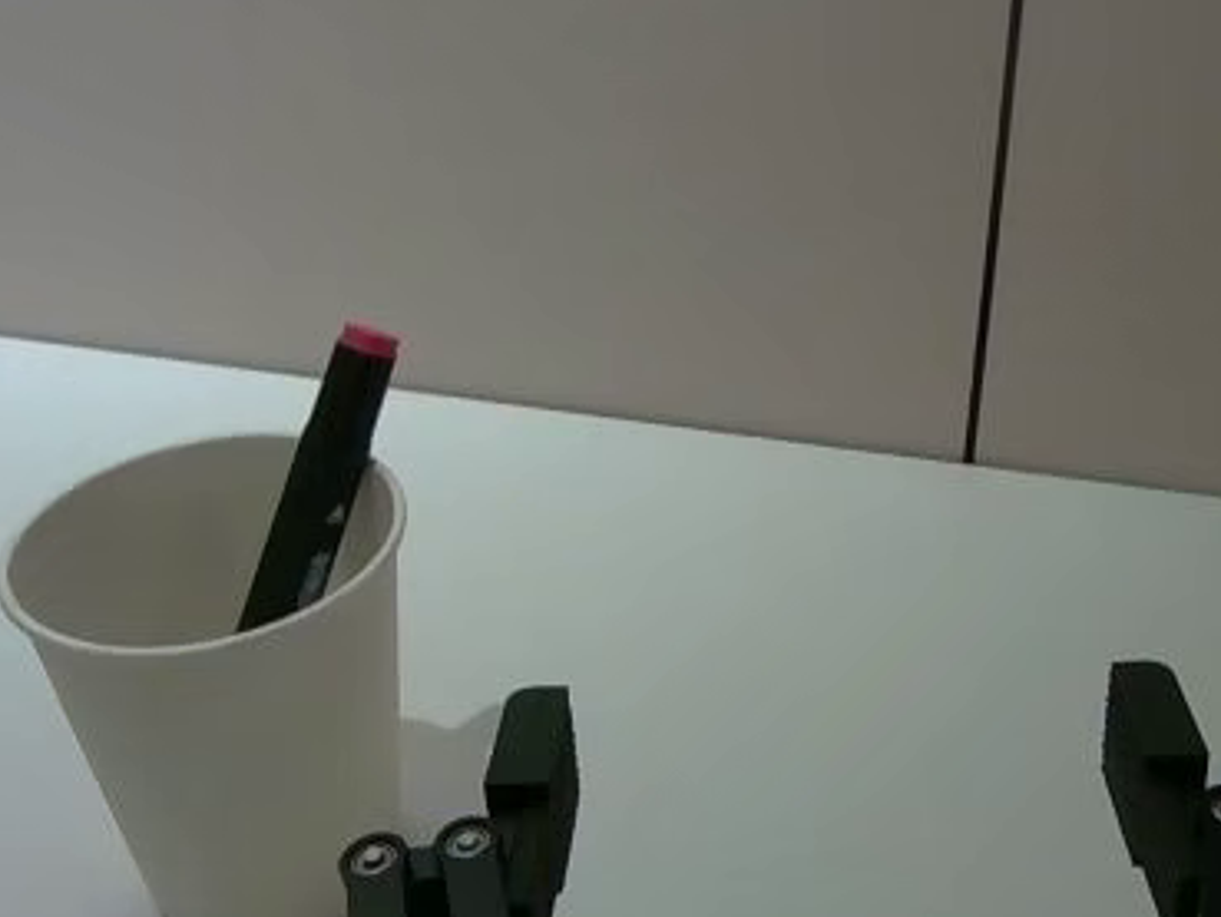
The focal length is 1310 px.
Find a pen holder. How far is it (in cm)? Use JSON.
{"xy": [243, 753], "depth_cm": 29.7}
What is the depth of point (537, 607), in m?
0.472
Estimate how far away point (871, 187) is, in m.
0.512
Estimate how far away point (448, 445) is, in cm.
56.0
